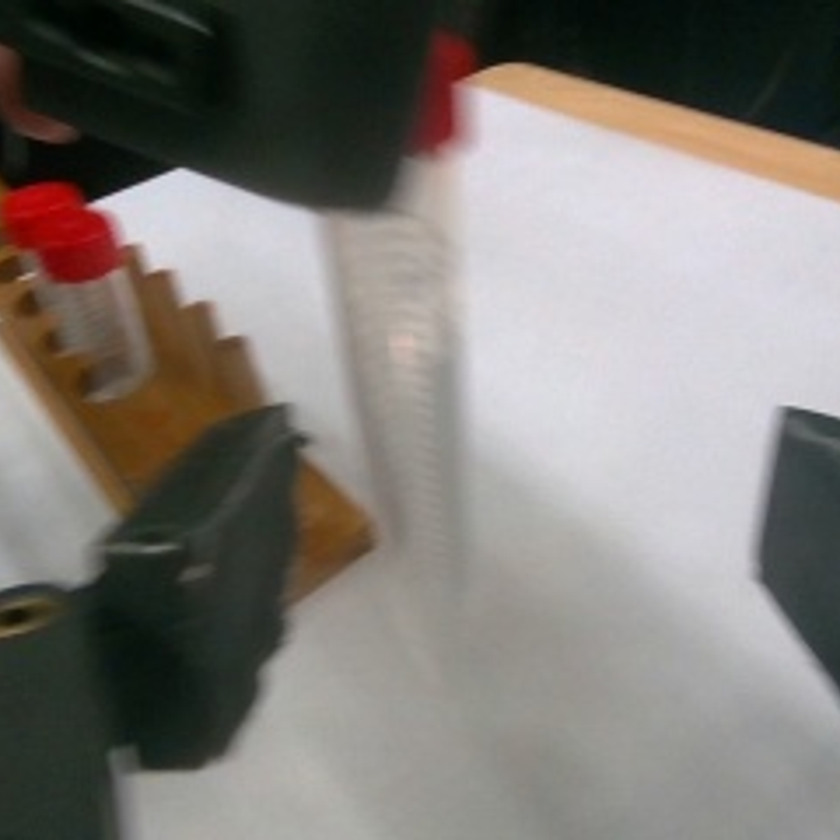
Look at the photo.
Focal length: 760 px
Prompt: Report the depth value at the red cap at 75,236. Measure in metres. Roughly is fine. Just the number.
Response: 0.19

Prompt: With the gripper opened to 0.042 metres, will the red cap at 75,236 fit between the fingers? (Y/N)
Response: Y.

